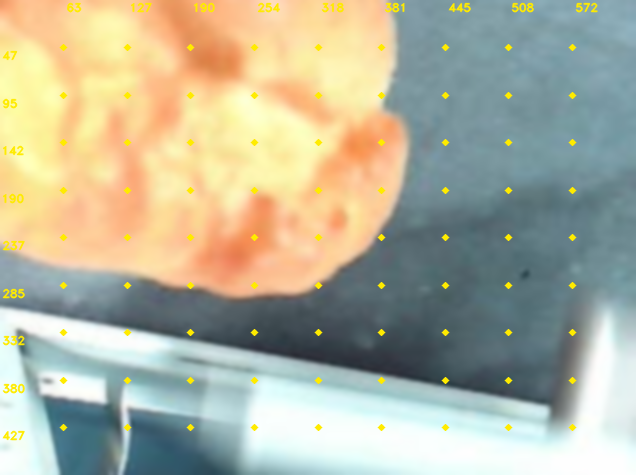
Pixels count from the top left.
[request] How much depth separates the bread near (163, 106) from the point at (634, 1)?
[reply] It's 29.4 cm deeper.
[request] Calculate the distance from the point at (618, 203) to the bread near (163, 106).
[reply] They're about 36.5 cm apart.
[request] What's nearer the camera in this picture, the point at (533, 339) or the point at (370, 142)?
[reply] The point at (370, 142) is closer to the camera.
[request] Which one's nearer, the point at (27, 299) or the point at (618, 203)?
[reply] The point at (27, 299), it seems.
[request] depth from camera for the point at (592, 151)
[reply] Maybe 41.5 cm.
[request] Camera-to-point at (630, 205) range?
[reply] 43.5 cm, roughly.
